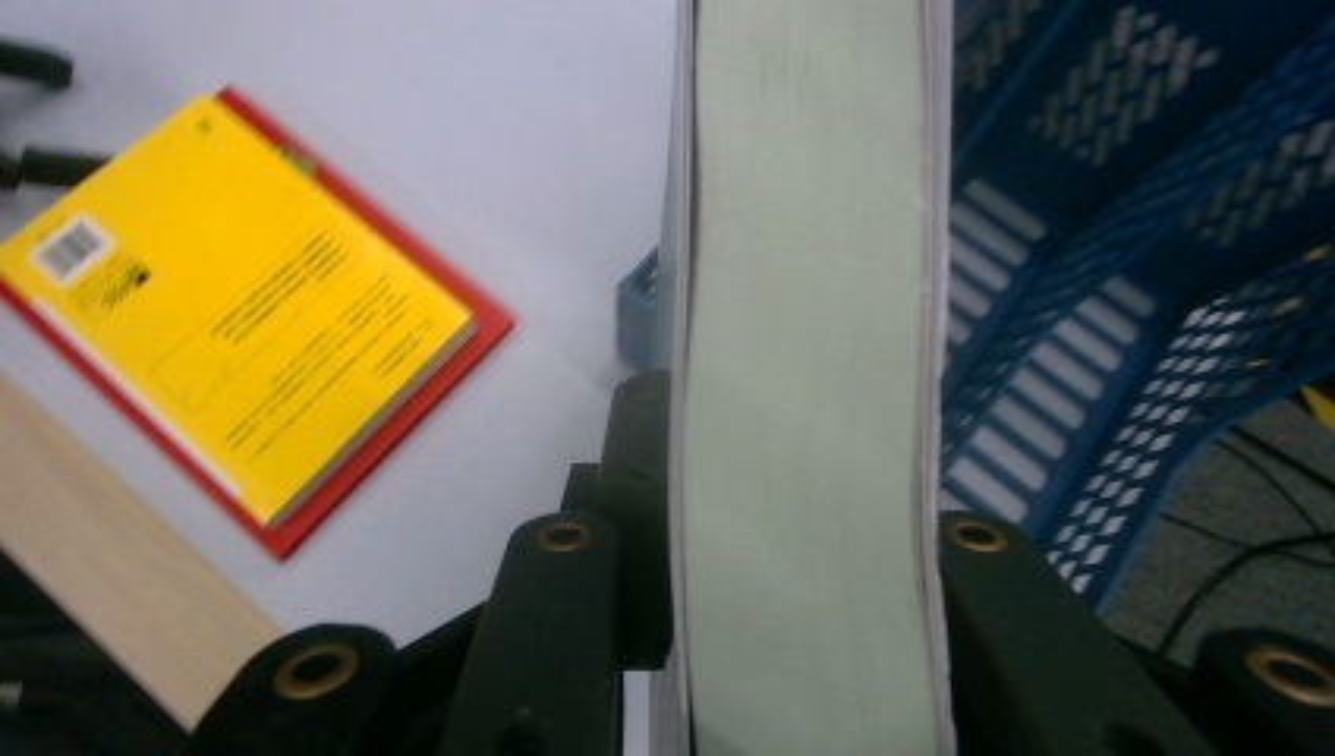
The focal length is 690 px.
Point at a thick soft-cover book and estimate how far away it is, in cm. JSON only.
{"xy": [247, 307], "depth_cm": 36.4}
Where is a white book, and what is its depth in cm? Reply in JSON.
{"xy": [807, 218], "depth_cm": 6.3}
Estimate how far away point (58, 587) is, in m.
0.359
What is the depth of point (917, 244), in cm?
6.2
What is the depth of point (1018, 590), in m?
0.066
